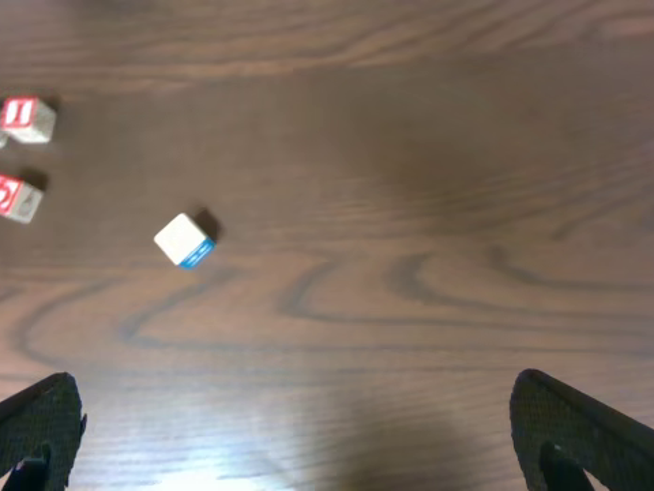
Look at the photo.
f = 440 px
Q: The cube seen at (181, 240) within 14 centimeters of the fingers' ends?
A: No
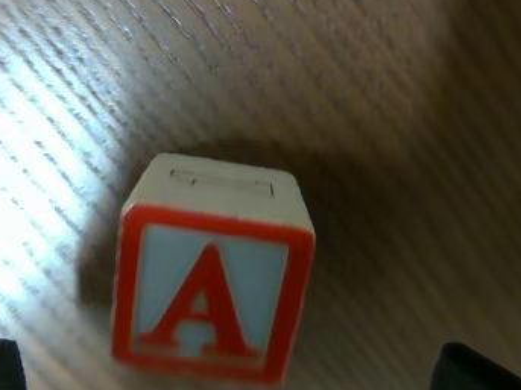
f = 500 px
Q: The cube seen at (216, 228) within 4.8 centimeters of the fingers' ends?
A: Yes
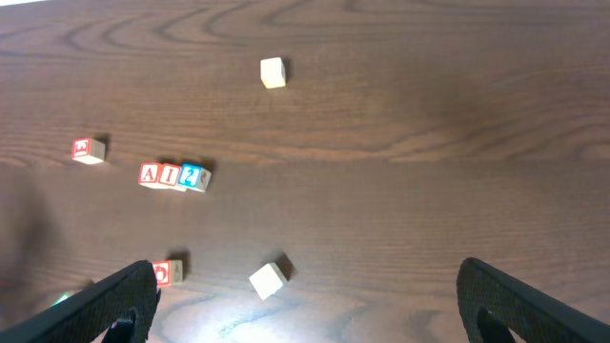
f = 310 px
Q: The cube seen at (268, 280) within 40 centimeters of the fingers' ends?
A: Yes
